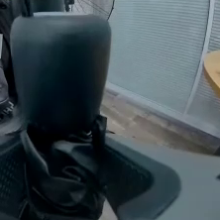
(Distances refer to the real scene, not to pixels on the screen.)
<question>Based on this photo, what's the distance between the spot at pixel (124,70) and the spot at pixel (186,22)?</question>
<answer>2.5 feet</answer>
<question>between the spot at pixel (177,134) and the spot at pixel (186,22) which is further from camera</question>
<answer>the spot at pixel (177,134)</answer>
<question>How distant is the spot at pixel (168,40) from the spot at pixel (177,134)?</question>
<answer>2.5 feet</answer>
<question>At what distance from the camera does the spot at pixel (124,70) appear?</question>
<answer>5.1 feet</answer>
<question>Looking at this photo, what's the depth of the spot at pixel (168,40)?</question>
<answer>3.8 feet</answer>
